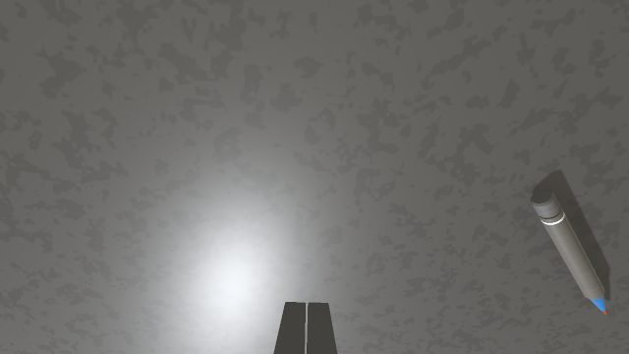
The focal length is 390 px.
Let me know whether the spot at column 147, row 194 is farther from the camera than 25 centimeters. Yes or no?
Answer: No.
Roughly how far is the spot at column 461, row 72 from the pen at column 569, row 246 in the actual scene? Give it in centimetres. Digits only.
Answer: 10.5
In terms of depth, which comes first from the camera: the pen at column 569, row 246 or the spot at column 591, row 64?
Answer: spot at column 591, row 64
